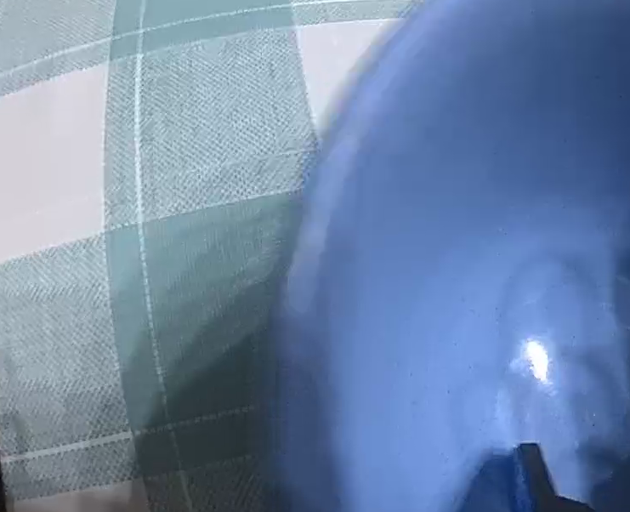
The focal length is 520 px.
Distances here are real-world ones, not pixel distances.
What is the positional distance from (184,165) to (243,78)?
0.130 ft

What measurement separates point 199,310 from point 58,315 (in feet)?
0.161

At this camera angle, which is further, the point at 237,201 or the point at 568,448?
the point at 237,201

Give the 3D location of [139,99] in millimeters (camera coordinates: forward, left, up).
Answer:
(181, 67, 58)

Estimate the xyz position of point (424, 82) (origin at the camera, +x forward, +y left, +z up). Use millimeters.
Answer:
(79, -16, 28)

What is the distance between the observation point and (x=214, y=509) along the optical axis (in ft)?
0.450

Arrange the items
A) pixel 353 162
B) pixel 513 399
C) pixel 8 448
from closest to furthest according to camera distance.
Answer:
pixel 353 162, pixel 513 399, pixel 8 448

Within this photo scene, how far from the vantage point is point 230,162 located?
6.79 inches

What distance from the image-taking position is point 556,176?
0.111 metres

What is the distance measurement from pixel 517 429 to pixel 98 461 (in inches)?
4.77

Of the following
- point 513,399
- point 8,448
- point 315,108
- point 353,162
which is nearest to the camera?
point 353,162

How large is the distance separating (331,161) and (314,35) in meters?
0.140

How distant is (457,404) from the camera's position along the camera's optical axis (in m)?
0.104

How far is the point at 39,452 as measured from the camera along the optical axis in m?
0.140

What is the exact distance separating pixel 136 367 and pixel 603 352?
0.136m

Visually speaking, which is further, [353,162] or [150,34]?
[150,34]

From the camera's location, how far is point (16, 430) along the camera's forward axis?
0.465 feet

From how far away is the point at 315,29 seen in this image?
193 mm

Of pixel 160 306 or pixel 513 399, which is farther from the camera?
pixel 160 306

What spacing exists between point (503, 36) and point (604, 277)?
3.03 inches

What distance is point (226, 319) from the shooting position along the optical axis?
0.155m

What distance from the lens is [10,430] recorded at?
0.142 m

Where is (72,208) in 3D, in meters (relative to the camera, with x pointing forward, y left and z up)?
(0.166, 0.085, 0.018)
